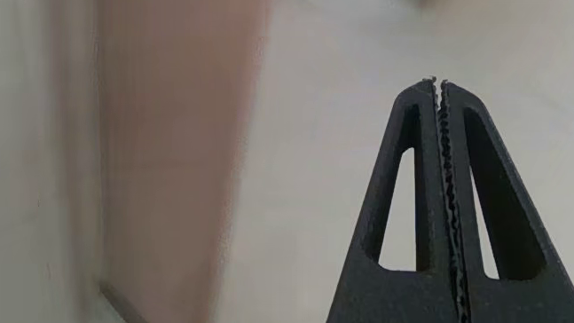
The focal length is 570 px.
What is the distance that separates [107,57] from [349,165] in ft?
1.459

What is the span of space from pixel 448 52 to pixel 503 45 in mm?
30

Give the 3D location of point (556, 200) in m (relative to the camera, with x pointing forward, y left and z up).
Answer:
(0.258, -0.129, -0.019)

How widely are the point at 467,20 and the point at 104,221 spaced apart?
0.798 metres

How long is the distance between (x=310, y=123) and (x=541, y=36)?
0.542 feet

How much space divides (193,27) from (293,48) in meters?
0.244

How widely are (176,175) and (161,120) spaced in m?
0.072

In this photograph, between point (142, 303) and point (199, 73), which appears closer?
point (199, 73)

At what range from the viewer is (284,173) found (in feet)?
1.321

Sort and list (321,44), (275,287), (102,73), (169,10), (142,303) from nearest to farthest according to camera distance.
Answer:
1. (321,44)
2. (275,287)
3. (169,10)
4. (102,73)
5. (142,303)

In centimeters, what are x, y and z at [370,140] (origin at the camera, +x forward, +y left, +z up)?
(33.0, -4.9, 1.2)

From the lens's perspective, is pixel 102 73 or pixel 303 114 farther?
pixel 102 73

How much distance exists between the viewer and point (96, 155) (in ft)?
2.762

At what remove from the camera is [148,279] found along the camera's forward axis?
90.7 cm

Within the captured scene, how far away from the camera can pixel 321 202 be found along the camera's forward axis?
38.7cm

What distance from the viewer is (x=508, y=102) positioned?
0.833 ft

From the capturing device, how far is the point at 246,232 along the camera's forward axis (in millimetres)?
469

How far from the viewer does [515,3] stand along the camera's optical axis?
230mm

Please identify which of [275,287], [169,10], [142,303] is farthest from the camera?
[142,303]

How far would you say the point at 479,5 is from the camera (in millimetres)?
242

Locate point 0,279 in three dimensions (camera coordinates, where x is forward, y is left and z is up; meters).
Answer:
(0.815, 0.365, -0.152)

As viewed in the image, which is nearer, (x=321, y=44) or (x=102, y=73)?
(x=321, y=44)

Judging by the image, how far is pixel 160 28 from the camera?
1.959 feet
